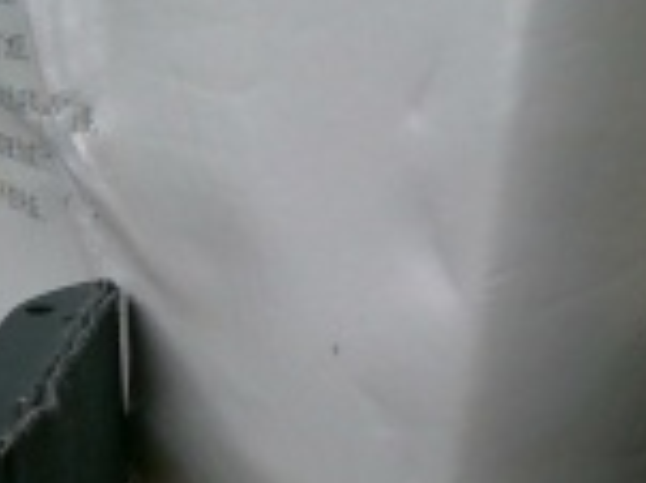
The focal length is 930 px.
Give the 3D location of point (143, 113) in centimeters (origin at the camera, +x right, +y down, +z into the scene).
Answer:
(-1.7, -1.2, 9.1)

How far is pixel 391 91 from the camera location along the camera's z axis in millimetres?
69

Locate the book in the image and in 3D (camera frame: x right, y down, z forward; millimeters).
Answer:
(323,130), at (0, -9, 74)

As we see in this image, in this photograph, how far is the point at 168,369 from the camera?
92mm

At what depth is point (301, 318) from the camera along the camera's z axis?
0.08m

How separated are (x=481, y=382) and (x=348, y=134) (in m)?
0.02

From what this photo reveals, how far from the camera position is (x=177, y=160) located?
0.287ft

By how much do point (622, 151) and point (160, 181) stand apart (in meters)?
0.04

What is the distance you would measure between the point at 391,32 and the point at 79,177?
0.05 m

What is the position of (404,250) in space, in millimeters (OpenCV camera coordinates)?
(6, 1, 69)

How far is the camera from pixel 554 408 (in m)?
0.07

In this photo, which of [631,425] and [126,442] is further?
[126,442]

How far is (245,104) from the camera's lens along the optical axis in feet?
0.26

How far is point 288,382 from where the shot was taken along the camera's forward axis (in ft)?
0.26

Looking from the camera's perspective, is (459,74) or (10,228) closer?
(459,74)

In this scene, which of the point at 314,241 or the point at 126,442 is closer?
the point at 314,241

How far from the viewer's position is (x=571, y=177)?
64 millimetres

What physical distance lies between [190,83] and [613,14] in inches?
1.51
